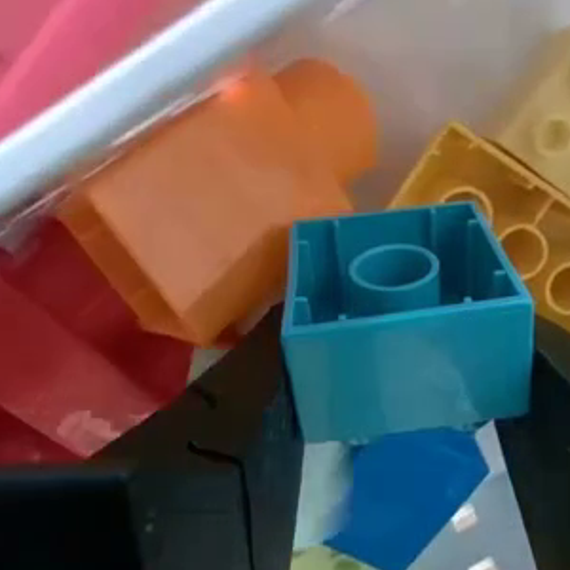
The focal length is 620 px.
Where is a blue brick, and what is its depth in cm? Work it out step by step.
Location: (411, 322)
Opposite edges: (281, 336), (532, 306)
Size in pixels = sqrt((532 - 281)^2 + (336 - 306)^2) = 253 px
Actual size ≈ 3.3 cm
Depth = focal length * actual size / size in pixels = 620 * 3.3 / 253 = 8.1 cm
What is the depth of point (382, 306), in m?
0.091
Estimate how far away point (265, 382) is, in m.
0.075
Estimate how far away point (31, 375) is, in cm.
11.8
